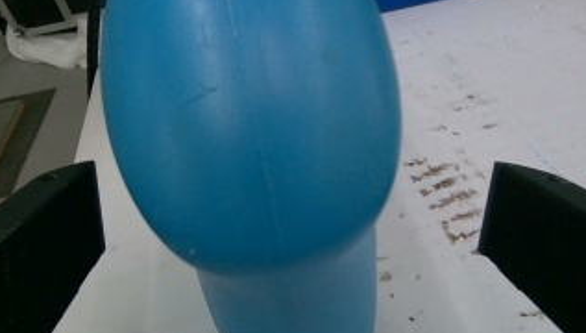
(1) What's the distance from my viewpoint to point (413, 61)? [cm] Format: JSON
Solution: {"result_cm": 33.4}
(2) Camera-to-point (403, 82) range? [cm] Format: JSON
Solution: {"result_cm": 31.7}
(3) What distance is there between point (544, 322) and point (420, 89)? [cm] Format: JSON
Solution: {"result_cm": 17.5}
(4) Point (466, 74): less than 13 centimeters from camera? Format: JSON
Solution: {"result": false}
